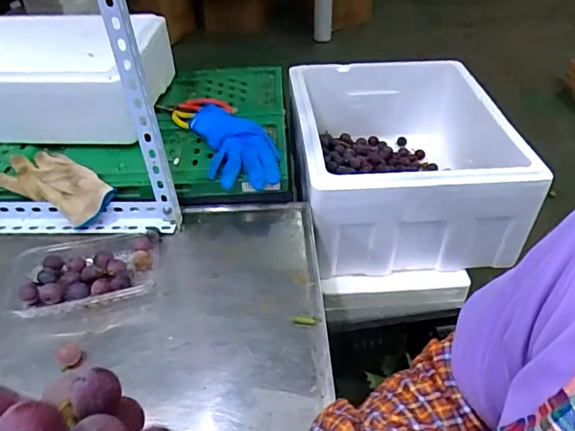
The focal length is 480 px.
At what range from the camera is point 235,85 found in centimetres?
91.2

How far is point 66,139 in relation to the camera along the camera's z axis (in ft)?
2.624

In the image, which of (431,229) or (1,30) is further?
(1,30)

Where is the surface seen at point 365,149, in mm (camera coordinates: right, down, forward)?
(165, -139, 1019)

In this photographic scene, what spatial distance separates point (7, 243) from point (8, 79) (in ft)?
0.836

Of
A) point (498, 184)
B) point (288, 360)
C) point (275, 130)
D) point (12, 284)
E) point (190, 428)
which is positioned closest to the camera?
point (190, 428)

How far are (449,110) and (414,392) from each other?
2.610 feet

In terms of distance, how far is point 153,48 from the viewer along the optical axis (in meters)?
0.862

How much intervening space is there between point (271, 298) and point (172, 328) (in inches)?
4.87

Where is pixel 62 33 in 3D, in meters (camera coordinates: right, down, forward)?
(-0.419, -0.338, 0.898)

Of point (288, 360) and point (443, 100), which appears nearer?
point (288, 360)

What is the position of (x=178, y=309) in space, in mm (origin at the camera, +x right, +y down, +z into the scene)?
(-136, 117, 603)

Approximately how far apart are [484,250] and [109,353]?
1.962ft

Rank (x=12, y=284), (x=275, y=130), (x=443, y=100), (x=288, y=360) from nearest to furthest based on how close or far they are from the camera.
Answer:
(x=288, y=360), (x=12, y=284), (x=275, y=130), (x=443, y=100)

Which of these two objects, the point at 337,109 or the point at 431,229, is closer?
the point at 431,229

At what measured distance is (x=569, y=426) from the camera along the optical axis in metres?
0.182

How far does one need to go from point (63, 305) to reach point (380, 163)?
65.4cm

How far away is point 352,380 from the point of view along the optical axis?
0.947m

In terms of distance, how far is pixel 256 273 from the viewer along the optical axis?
0.643 meters

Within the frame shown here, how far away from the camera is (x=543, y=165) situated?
0.709 metres

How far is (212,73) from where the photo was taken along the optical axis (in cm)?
95.4

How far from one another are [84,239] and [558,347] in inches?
24.64

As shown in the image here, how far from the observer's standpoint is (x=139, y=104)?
0.613 metres
